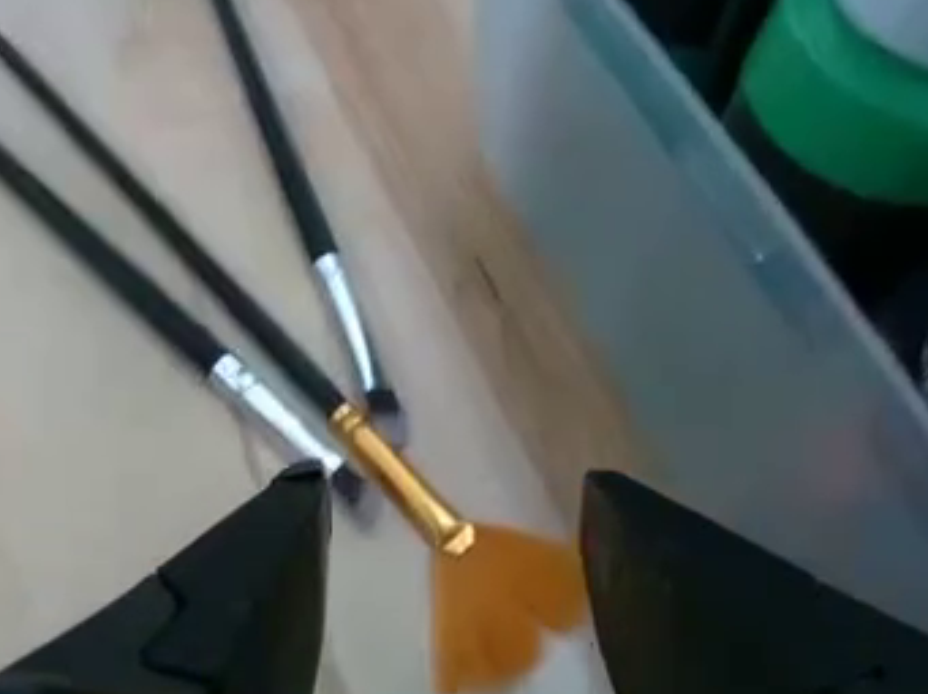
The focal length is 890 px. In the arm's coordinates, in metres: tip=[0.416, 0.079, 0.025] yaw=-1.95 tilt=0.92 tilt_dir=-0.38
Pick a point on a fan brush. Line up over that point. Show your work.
Fan brush: at (464, 572)
Where the gripper would land: (440, 597)
Error right in the picture: about 0.004 m
Error up in the picture: about 0.004 m
Picture right, in the arm's axes = (cos(yaw), sin(yaw)) = (cos(-1.95), sin(-1.95)) = (-0.370, -0.929)
Picture up, in the arm's axes = (-sin(yaw), cos(yaw)) = (0.929, -0.370)
Move = error right * picture right + error up * picture up = 0.004 * (-0.370, -0.929) + 0.004 * (0.929, -0.370) = (0.002, -0.005) m
Goal = tip + move = (0.416, 0.079) + (0.002, -0.005) = (0.418, 0.074) m
Length of the move = sqrt(0.002^2 + (-0.005)^2) = 0.005 m
Already lined up (within 0.02 m)? 0.005 < 0.02, so yes
